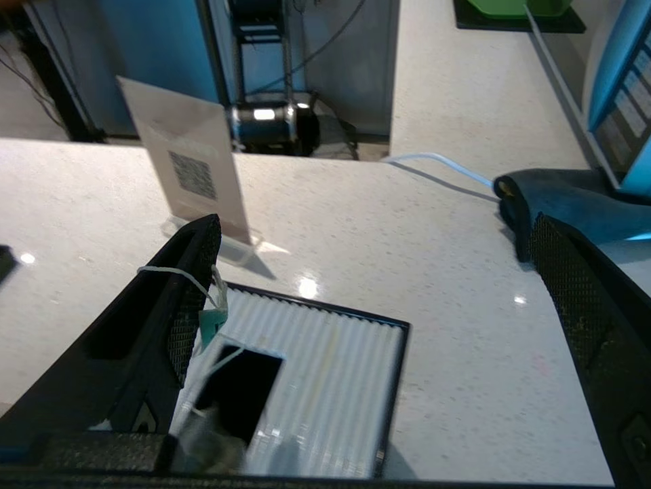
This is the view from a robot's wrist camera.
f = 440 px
From where the picture was taken, the spot at 423,52 is about seven hundred two millimetres away.
The spot at 544,180 sits deeper in the scene than the spot at 331,452, by two hundred fifty-six millimetres.
From the camera's viewpoint, the closer of the spot at 348,59 and the spot at 363,299 is the spot at 363,299.
The 3D distance between the spot at 544,180 and the spot at 423,52 comes to three hundred seventy-seven millimetres.
